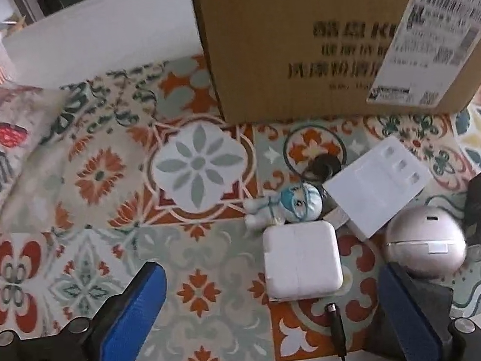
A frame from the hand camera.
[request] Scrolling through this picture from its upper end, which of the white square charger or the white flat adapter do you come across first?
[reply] The white flat adapter.
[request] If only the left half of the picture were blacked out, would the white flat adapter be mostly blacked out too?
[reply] No.
